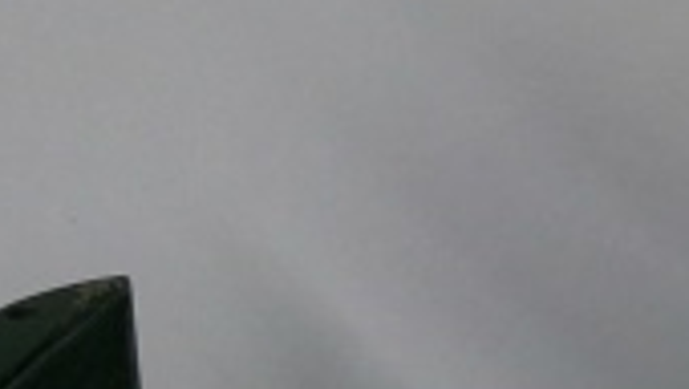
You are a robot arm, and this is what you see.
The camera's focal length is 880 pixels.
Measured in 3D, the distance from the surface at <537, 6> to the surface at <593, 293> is six centimetres.
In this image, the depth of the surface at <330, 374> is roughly thirteen centimetres.
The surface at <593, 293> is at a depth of thirteen centimetres.
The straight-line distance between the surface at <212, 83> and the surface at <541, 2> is six centimetres.
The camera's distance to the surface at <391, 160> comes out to fifteen centimetres.
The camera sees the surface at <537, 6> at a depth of sixteen centimetres.
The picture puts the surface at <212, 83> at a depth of sixteen centimetres.
